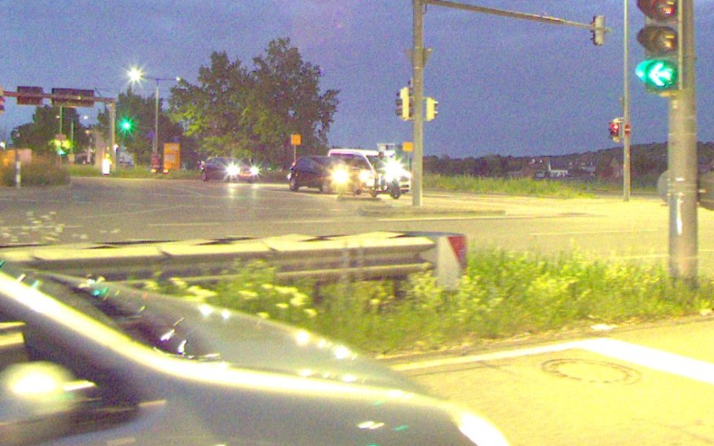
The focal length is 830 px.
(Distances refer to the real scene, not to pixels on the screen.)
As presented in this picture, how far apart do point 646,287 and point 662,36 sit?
280 centimetres

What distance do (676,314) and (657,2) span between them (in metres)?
3.33

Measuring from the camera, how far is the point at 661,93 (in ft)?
31.5

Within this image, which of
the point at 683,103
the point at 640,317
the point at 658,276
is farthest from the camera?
the point at 658,276

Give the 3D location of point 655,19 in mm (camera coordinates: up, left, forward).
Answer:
(2224, -3339, 9594)

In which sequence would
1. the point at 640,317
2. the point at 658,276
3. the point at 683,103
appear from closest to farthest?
the point at 640,317, the point at 683,103, the point at 658,276

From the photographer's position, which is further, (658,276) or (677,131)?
(658,276)

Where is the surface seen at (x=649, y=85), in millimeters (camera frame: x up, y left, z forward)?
(1519, -3275, 9691)

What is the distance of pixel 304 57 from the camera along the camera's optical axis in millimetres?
70238

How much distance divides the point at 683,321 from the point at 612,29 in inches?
883

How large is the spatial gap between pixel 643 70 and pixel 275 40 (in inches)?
2454

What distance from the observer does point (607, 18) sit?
94.0 ft

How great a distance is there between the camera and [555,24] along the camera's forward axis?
2716cm

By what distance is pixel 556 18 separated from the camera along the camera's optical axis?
1065 inches

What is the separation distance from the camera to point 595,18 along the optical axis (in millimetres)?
28715

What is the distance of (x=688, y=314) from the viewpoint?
8.71 m

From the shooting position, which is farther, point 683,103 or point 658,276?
point 658,276

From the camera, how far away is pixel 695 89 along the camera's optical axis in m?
9.86

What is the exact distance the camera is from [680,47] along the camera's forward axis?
9477 mm

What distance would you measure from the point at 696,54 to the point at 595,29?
19.3m

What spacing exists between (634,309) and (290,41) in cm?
6472

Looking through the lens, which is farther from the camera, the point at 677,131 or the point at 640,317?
the point at 677,131

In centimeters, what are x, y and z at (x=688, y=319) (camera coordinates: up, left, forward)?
(-85, -312, 833)
